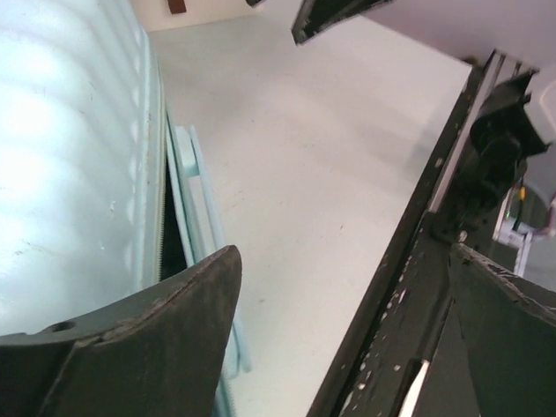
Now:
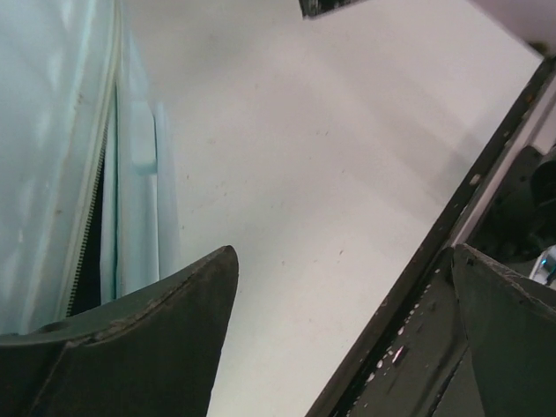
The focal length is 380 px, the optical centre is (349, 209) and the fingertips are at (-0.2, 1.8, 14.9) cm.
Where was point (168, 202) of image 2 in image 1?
[209, 196]
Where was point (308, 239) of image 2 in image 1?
[314, 221]
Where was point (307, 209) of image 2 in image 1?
[308, 200]
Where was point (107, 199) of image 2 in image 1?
[177, 196]
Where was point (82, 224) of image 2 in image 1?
[159, 219]
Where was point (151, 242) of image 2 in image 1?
[206, 228]
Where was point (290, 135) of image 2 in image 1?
[285, 151]
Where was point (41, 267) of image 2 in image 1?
[143, 251]
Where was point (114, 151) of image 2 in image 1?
[173, 160]
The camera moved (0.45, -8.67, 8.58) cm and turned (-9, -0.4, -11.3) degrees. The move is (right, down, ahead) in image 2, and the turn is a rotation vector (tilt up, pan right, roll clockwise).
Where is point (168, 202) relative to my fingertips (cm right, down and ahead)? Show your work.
In image 1: (209, 196)
Lens distortion: small
With the camera's turn undone = (209, 196) rotated by (9, 0.4, 11.3) degrees = (220, 108)
Disparity in y = 108 − 202 = -94 px
Pixels from centre = 108 − 209 = -101 px
Depth = (focal length × move down − pixels from centre × move ahead) ÷ disparity = (380 × (-8.67) − (-101) × 8.58) ÷ (-94) = (-3294.6 − (-866.58)) ÷ (-94) = -2428.02 ÷ (-94) = 25.8 cm
Right of the camera = (x − centre x) × depth ÷ focal length = (168 − 349) × 25.8 ÷ 380 = -12.3 cm
Down from the camera = (y − centre y) × depth ÷ focal length = (202 − 209) × 25.8 ÷ 380 = -0.5 cm
Offset = (right, down, depth) − fingertips = (-12.3, -0.5, 25.8) − (-0.2, 1.8, 14.9) = (-12.1, -2.3, 10.9) cm
Between the fingers? no
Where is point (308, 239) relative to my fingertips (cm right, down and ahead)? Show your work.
In image 1: (314, 221)
Lens distortion: small
With the camera's turn undone = (314, 221) rotated by (9, 0.4, 11.3) degrees = (321, 155)
Disparity in y = 155 − 239 = -84 px
Pixels from centre = 155 − 209 = -54 px
Depth = (focal length × move down − pixels from centre × move ahead) ÷ disparity = (380 × (-8.67) − (-54) × 8.58) ÷ (-84) = (-3294.6 − (-463.32)) ÷ (-84) = -2831.28 ÷ (-84) = 33.7 cm
Right of the camera = (x − centre x) × depth ÷ focal length = (308 − 349) × 33.7 ÷ 380 = -3.6 cm
Down from the camera = (y − centre y) × depth ÷ focal length = (239 − 209) × 33.7 ÷ 380 = 2.7 cm
Offset = (right, down, depth) − fingertips = (-3.6, 2.7, 33.7) − (-0.2, 1.8, 14.9) = (-3.4, 0.9, 18.8) cm
Between the fingers? no
